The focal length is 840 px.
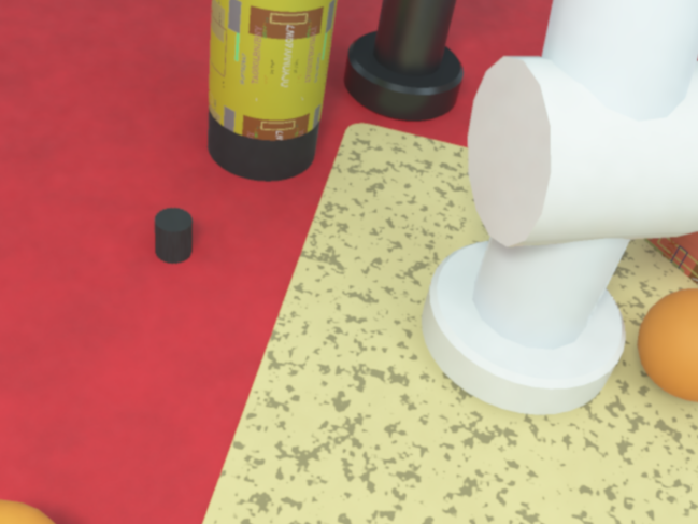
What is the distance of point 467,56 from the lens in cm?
85.7

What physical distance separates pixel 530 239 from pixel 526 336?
0.10 m

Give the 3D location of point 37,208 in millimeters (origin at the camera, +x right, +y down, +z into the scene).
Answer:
(-221, -38, 608)

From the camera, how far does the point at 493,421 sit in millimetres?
527

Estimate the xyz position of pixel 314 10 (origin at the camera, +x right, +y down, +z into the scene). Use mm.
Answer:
(-23, -171, 577)

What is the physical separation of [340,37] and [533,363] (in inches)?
17.81

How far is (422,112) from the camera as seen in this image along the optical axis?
2.452ft

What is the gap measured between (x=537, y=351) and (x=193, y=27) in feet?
1.59

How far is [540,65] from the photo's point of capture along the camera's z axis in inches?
16.88

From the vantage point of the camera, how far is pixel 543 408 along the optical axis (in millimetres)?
526

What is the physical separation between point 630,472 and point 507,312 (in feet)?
0.41

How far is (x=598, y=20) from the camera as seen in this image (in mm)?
404

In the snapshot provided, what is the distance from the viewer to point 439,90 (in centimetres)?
74.0

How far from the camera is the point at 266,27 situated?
0.57 metres

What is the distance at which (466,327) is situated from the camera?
53.3cm

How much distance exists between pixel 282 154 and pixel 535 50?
370 mm

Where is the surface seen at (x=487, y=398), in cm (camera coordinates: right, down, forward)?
(8.7, 8.6, 52.9)
